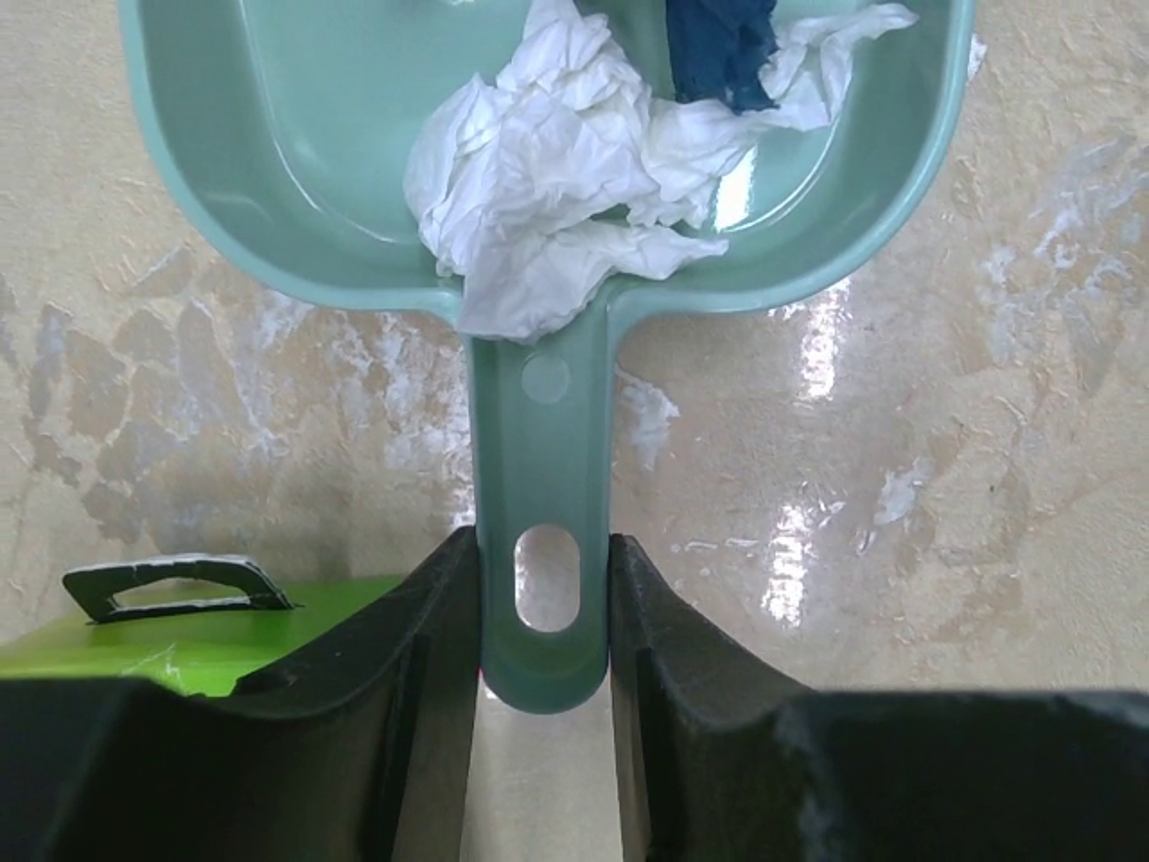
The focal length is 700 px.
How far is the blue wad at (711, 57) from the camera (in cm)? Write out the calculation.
Actual span ≈ 1.7 cm
Edges: (670, 57), (767, 57)
Span in the image = 767 − 670 = 97 px
Distance = focal length × actual span ÷ span in the image = 700 × 1.7 ÷ 97 = 12.3 cm
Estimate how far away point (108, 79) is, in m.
0.185
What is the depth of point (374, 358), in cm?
18.9
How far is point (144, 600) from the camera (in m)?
0.175
